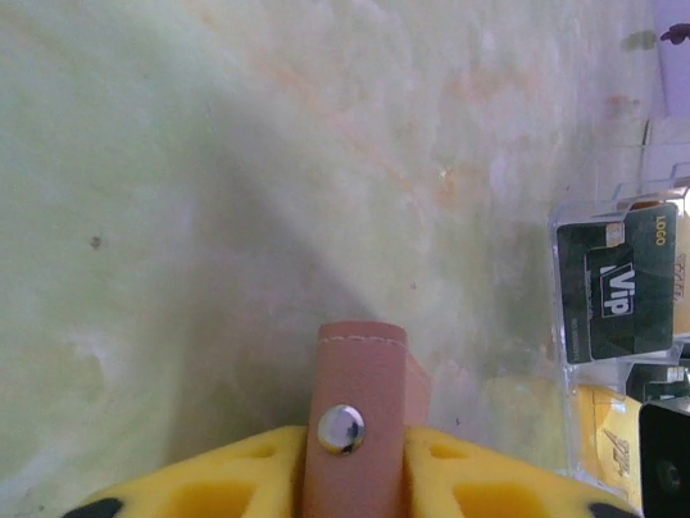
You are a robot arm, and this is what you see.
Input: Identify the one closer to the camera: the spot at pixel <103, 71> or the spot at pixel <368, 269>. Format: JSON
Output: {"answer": "spot at pixel <103, 71>"}
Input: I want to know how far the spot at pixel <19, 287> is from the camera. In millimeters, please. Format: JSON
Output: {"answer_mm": 63}
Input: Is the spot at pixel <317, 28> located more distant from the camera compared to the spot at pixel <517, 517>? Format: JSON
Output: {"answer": true}
